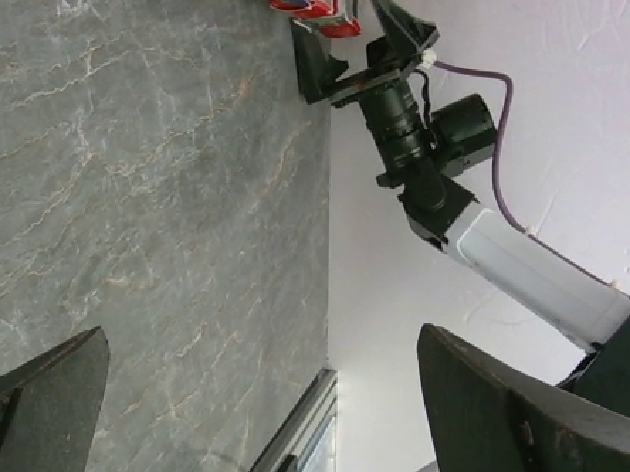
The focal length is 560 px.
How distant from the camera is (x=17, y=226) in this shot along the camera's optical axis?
0.25 metres

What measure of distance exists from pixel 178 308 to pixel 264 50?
0.26 m

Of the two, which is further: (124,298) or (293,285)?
(293,285)

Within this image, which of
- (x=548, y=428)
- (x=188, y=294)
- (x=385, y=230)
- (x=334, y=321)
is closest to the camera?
(x=548, y=428)

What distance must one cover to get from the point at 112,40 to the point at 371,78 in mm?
327

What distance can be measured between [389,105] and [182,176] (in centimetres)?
28.3

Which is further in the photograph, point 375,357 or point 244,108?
point 375,357

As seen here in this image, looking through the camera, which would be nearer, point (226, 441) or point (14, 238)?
point (14, 238)

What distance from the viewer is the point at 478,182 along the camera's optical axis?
0.73 metres

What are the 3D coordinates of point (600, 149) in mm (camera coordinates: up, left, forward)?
(101, -336, 690)

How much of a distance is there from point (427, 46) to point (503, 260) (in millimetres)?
229

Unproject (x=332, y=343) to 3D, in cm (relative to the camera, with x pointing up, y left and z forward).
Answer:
(-16.2, -2.6, 82.9)

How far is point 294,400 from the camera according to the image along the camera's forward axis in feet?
2.19

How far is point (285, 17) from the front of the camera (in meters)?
0.56

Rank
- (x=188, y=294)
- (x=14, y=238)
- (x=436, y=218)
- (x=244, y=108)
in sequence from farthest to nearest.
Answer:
1. (x=436, y=218)
2. (x=244, y=108)
3. (x=188, y=294)
4. (x=14, y=238)

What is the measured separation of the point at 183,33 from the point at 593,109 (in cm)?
51.3

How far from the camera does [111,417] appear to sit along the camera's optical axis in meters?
0.32

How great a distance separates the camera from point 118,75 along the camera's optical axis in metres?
0.31

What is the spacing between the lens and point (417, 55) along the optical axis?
21.93 inches

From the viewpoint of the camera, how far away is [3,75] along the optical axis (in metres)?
0.24

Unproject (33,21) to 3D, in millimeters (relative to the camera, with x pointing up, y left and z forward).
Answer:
(100, 131, 252)

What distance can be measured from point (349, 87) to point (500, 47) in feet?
0.72

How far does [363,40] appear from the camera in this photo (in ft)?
2.35
